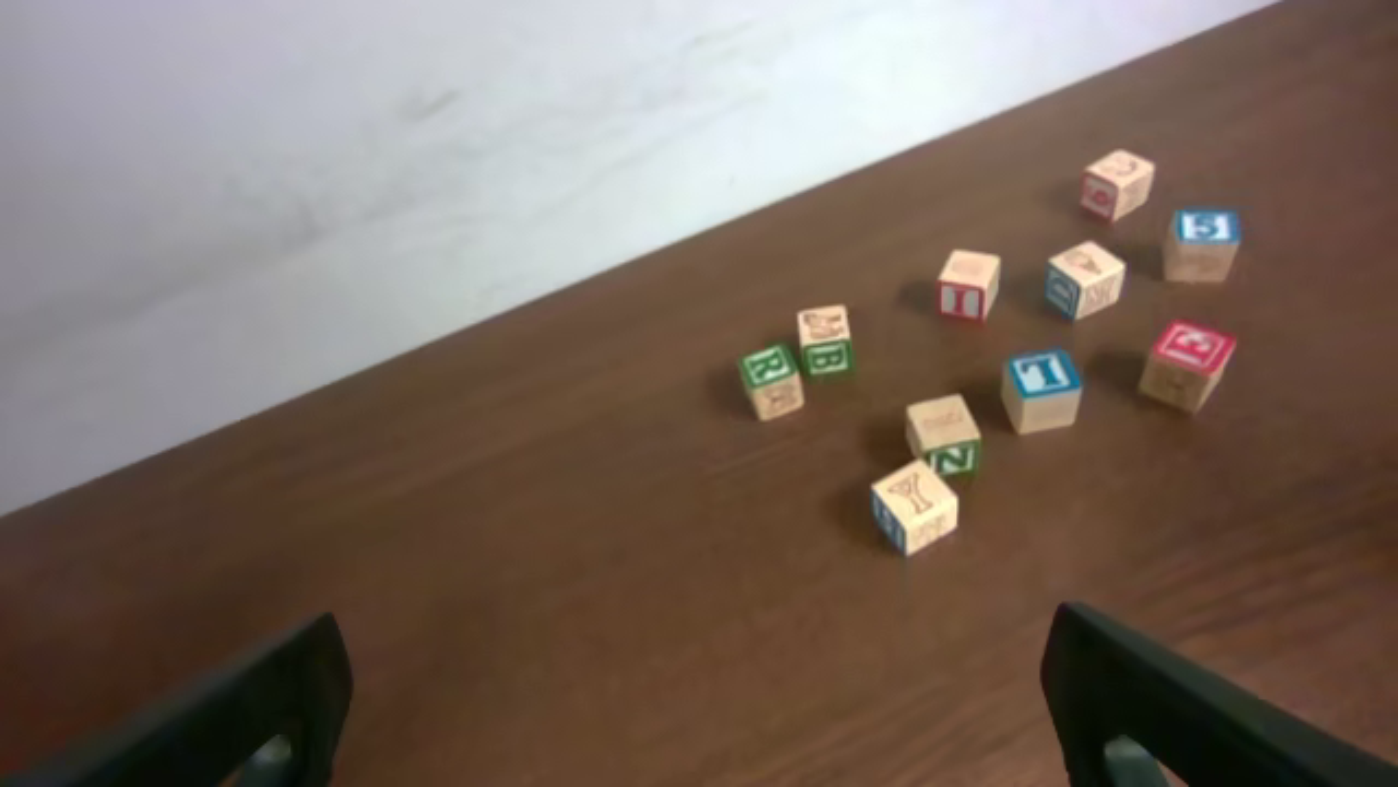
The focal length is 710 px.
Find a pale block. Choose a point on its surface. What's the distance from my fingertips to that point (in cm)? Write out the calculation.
Where the fingertips would meet: pixel (692, 646), depth ≈ 9.5 cm
Pale block: pixel (914, 499), depth ≈ 34.9 cm
Ahead = object depth - fingertip depth = 34.9 - 9.5 = 25.4 cm
Right of the fingertips ≈ 10.6 cm
Down from the fingertips ≈ 1.7 cm
Total distance = sqrt(ahead^2 + right^2 + down^2) = sqrt(25.4^2 + 10.6^2 + 1.7^2) = 27.6 cm
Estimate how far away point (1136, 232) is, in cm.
46.8
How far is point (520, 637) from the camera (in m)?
0.386
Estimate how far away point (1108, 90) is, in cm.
57.7
